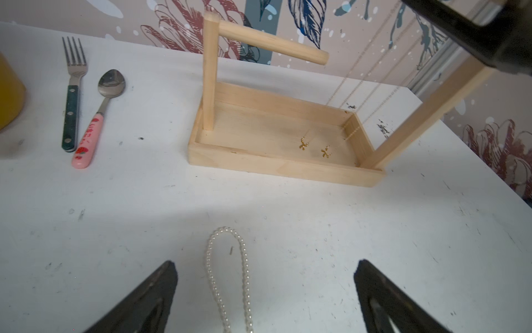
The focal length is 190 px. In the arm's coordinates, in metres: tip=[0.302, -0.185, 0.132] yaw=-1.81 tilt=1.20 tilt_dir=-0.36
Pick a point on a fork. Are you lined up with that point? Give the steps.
Fork: at (76, 66)
Going straight down, the gripper lands at: (231, 300)
Gap right in the image ≈ -0.289 m
Gap up in the image ≈ 0.292 m
Image right, in the arm's axes = (cos(yaw), sin(yaw)) = (cos(-1.81), sin(-1.81)) = (-0.237, -0.972)
Image up, in the arm's axes = (-sin(yaw), cos(yaw)) = (0.972, -0.237)
Move = gap right × image right + gap up × image up = -0.289 × (-0.237, -0.972) + 0.292 × (0.972, -0.237) = (0.352, 0.212) m
Target = tip + move = (0.302, -0.185) + (0.352, 0.212) = (0.654, 0.027) m
Length of the move = √(0.352² + 0.212²) = 0.411 m
Lined up (within 0.02 m)? 0.411 ≥ 0.02, so no
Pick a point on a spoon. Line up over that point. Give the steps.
Spoon: at (111, 85)
Going straight down, the gripper lands at: (231, 300)
Gap right in the image ≈ -0.216 m
Gap up in the image ≈ 0.252 m
Image right, in the arm's axes = (cos(yaw), sin(yaw)) = (cos(-1.81), sin(-1.81)) = (-0.237, -0.972)
Image up, in the arm's axes = (-sin(yaw), cos(yaw)) = (0.972, -0.237)
Move = gap right × image right + gap up × image up = -0.216 × (-0.237, -0.972) + 0.252 × (0.972, -0.237) = (0.296, 0.150) m
Target = tip + move = (0.302, -0.185) + (0.296, 0.150) = (0.598, -0.035) m
Length of the move = √(0.296² + 0.150²) = 0.332 m
Lined up already (within 0.02 m)? 0.332 ≥ 0.02, so no
